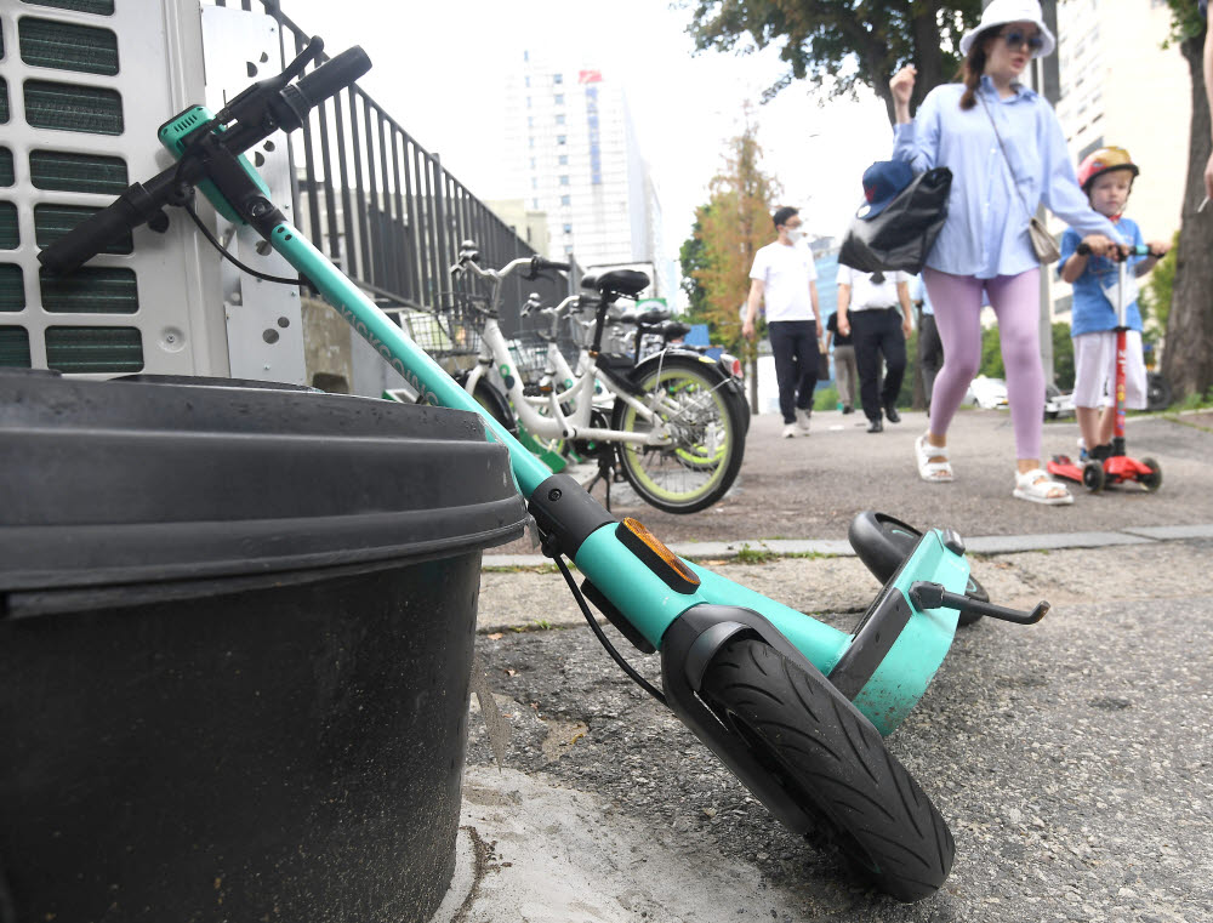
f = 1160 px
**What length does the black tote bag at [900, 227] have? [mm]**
397

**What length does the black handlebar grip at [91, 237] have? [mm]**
162

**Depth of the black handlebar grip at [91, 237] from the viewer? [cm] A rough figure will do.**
174

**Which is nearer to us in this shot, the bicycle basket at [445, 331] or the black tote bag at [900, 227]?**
black tote bag

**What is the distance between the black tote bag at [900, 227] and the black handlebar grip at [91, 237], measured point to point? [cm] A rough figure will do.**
242

